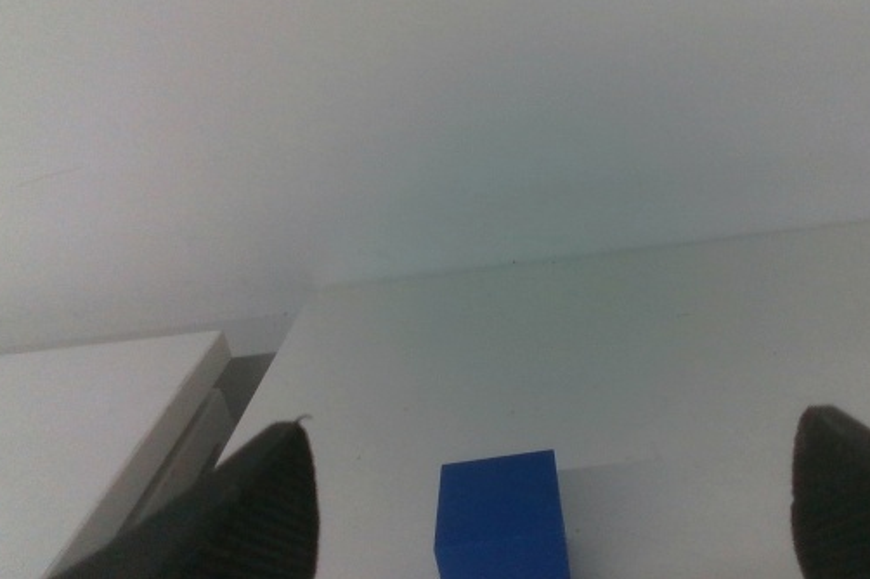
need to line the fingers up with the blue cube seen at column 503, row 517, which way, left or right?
Left
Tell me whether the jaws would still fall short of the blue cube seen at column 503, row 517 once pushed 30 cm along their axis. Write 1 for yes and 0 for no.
0
